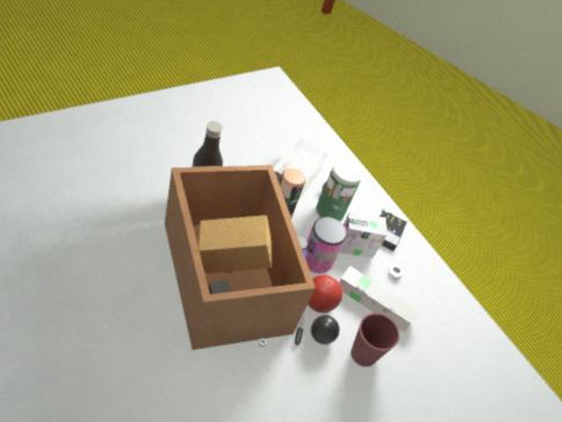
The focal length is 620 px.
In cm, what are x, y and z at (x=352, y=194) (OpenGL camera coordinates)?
(15.8, 3.6, -136.4)

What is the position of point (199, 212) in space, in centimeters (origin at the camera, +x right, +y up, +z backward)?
(-16.7, -0.3, -131.6)

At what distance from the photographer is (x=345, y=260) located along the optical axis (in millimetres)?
1379

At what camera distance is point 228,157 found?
1503 millimetres

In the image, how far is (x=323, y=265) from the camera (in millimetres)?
1314

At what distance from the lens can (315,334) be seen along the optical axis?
1.197 m

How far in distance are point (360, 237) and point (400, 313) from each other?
0.618 ft

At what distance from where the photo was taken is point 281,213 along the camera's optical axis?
1207 millimetres

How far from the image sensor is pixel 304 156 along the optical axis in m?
1.464

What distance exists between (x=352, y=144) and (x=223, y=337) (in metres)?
1.857

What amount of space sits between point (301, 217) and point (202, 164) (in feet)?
0.927

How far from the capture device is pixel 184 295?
1194 mm

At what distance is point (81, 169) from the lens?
1.382 m

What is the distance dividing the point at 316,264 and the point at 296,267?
0.169 metres

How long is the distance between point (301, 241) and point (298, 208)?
0.744ft

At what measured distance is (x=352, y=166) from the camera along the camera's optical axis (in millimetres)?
1356

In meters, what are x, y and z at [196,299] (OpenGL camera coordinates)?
(-0.144, -0.153, -1.087)
